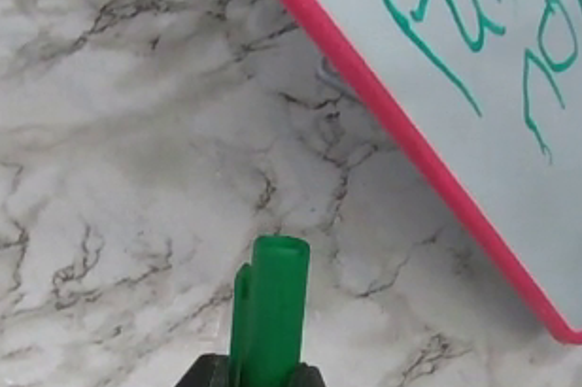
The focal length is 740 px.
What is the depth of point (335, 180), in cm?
32.8
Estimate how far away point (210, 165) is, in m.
0.31
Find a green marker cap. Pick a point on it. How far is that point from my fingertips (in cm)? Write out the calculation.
Where the fingertips would meet: pixel (252, 385), depth ≈ 14.9 cm
Green marker cap: pixel (269, 284), depth ≈ 13.9 cm
Forward = object depth - fingertip depth = 13.9 - 14.9 = -1.0 cm
Right of the fingertips ≈ 0.3 cm
Down from the fingertips ≈ -2.0 cm
Distance = √(forward² + right² + down²) = √((-1.0)² + 0.3² + (-2.0)²) = 2.3 cm
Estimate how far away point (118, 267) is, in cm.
28.9
